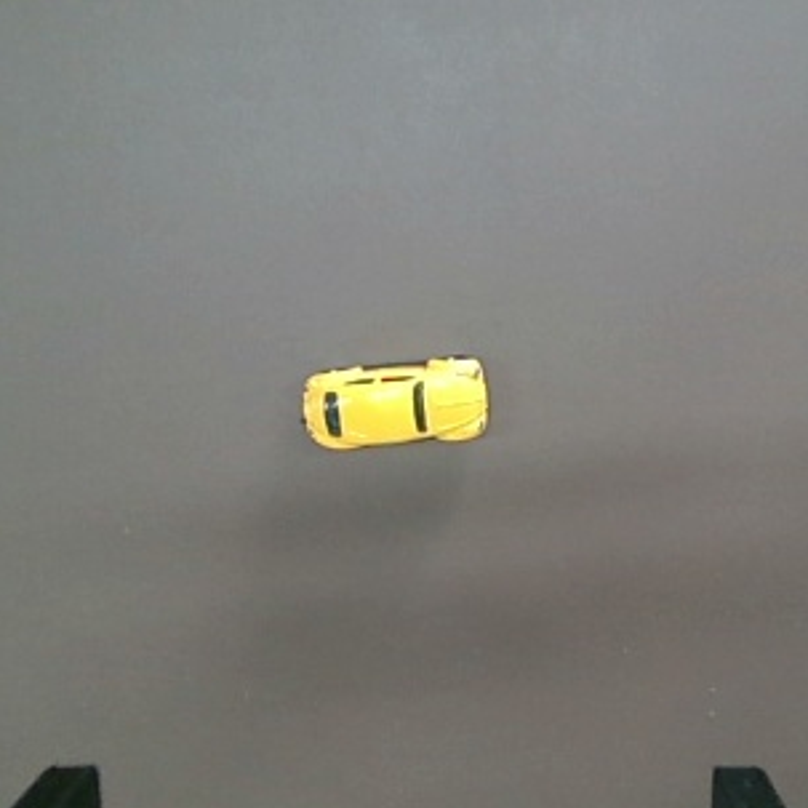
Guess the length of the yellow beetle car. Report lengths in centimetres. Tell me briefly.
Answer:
Judging from the image, the yellow beetle car is about 10.7 centimeters long.
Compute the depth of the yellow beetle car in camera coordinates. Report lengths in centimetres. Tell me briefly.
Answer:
The distance between the lens and the yellow beetle car is 57.8 centimeters.
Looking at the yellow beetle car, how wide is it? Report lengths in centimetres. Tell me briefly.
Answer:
The estimated width of the yellow beetle car is 4.4 centimeters.
